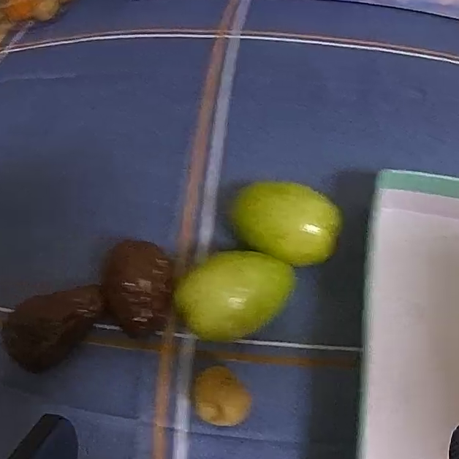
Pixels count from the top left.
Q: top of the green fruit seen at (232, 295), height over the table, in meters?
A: Approx. 0.029 metres
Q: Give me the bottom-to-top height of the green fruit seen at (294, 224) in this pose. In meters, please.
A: Approx. 0.030 metres
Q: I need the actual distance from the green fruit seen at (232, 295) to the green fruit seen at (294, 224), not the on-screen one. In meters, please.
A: Approx. 0.043 metres
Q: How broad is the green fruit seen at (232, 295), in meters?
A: Approx. 0.048 metres
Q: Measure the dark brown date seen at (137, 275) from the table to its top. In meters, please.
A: Approx. 0.025 metres
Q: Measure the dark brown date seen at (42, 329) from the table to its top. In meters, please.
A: Approx. 0.024 metres
